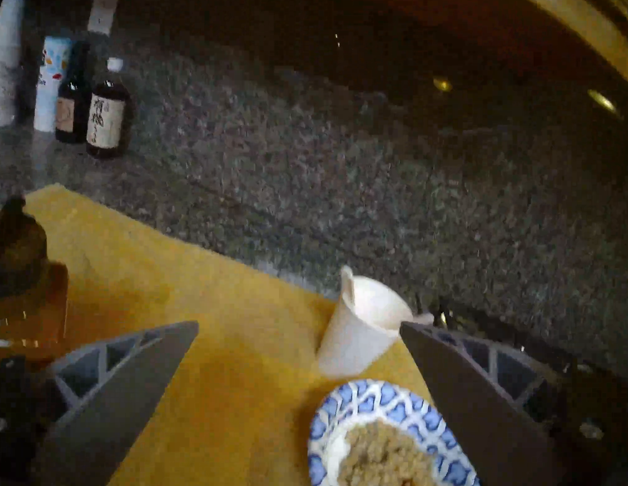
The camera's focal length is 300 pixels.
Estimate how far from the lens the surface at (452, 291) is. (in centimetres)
69.2 cm
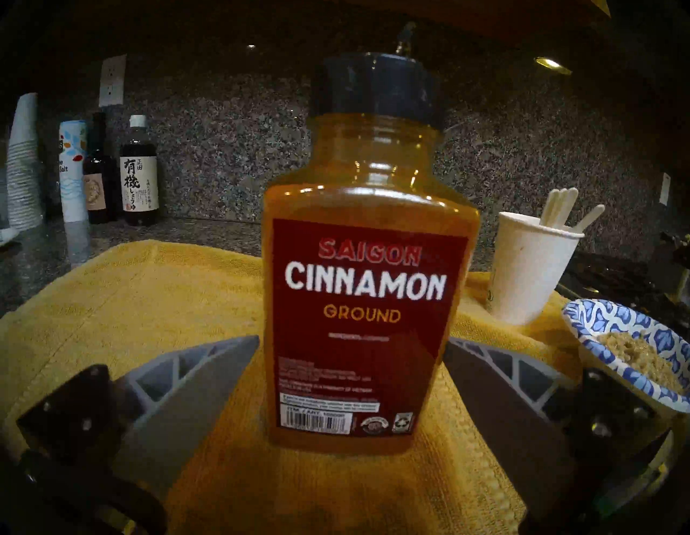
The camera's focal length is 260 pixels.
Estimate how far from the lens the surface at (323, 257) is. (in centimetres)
7.5 cm
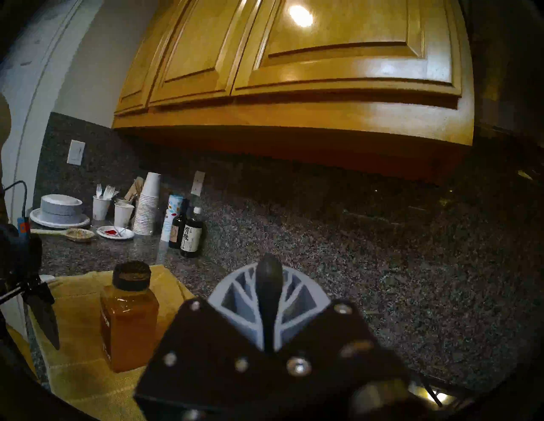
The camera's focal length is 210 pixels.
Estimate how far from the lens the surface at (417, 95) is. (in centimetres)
25.0 cm
